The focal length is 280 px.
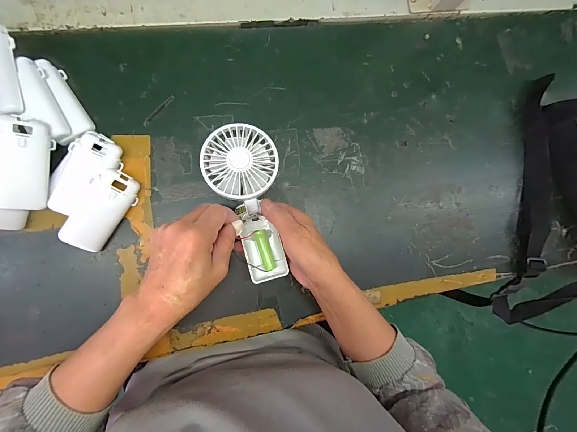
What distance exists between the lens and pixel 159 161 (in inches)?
13.84

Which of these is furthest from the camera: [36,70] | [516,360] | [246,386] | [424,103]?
[516,360]

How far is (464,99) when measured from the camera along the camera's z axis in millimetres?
425

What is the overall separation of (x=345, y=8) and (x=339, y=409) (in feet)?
1.571

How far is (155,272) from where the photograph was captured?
0.256m

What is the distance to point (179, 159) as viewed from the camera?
0.355 m

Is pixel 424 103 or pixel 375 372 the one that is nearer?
pixel 375 372

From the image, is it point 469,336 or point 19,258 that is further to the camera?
point 469,336

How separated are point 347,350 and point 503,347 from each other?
3.853 ft

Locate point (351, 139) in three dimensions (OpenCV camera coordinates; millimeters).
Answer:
(88, -107, 395)

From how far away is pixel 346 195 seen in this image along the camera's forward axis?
0.390 meters

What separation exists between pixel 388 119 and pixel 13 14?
1.546 ft

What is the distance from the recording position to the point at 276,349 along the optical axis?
361 mm

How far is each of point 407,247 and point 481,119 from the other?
0.741ft

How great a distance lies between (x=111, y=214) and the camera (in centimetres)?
32.2

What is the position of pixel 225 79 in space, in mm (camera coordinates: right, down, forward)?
(-82, -177, 368)

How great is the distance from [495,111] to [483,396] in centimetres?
126.3

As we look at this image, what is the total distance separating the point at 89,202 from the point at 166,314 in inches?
6.51

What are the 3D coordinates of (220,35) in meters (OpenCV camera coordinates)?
(-0.087, -0.233, 0.365)

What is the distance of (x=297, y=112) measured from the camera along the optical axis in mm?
384

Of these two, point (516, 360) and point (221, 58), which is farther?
point (516, 360)

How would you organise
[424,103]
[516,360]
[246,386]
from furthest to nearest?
[516,360] → [424,103] → [246,386]

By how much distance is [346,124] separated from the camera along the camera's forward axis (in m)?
0.394
